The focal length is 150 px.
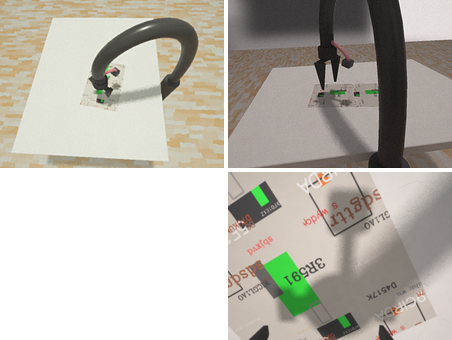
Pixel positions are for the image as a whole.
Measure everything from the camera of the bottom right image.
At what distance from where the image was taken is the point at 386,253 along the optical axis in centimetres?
14.9

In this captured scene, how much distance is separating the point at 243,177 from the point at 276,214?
0.130 ft

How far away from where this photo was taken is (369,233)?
14.3 centimetres

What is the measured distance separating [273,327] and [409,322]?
0.154 metres

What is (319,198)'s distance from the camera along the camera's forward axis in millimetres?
135

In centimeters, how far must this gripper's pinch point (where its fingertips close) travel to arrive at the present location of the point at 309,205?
10.6

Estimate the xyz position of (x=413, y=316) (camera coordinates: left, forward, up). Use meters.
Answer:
(-0.082, 0.168, -0.068)

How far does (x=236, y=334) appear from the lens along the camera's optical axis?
0.575 feet

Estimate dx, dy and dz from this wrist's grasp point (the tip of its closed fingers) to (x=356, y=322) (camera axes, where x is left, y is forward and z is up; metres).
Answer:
(-0.031, 0.052, -0.017)

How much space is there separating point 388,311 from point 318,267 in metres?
0.092

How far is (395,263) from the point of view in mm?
151

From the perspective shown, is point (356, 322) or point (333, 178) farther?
point (356, 322)

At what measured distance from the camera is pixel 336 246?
0.147 m

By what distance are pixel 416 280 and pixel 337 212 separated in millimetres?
105

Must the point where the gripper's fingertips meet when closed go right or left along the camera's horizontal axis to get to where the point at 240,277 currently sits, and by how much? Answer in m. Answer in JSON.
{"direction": "left", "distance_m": 0.091}

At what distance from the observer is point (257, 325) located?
172 mm

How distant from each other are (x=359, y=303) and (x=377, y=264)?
0.156 feet

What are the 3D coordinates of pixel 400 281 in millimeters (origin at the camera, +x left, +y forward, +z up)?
(-62, 157, -27)

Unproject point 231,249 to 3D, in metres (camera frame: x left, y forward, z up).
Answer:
(0.106, 0.148, 0.006)

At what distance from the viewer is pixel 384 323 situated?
0.171 metres

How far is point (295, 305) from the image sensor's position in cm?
16.5
